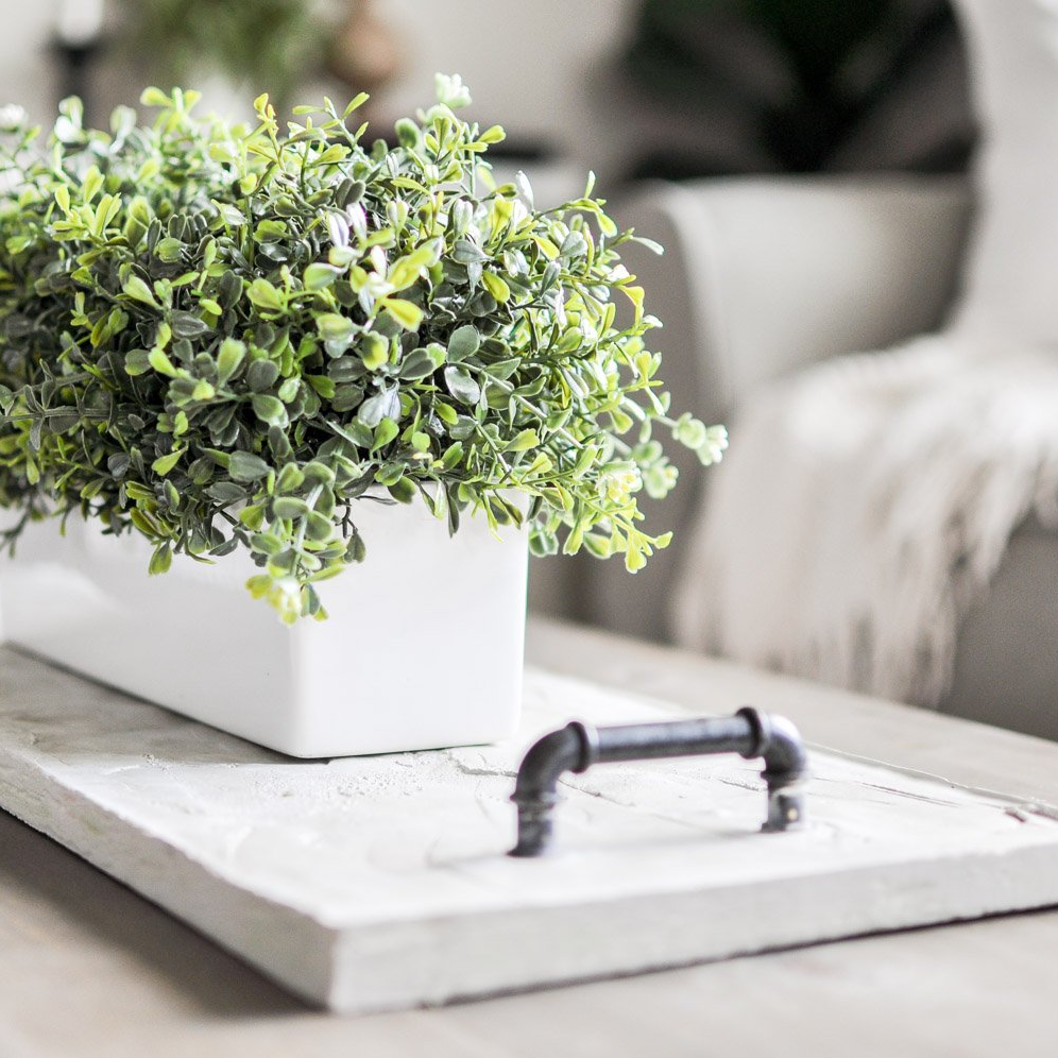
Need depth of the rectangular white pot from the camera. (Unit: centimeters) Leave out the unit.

129

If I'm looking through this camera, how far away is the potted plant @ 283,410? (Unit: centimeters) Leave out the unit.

120

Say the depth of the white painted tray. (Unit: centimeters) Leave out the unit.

116

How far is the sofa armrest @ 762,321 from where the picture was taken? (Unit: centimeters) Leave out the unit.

273

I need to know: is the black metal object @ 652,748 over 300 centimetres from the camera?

no

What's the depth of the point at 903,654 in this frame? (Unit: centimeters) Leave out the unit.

225

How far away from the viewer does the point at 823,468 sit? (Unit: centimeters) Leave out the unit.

245

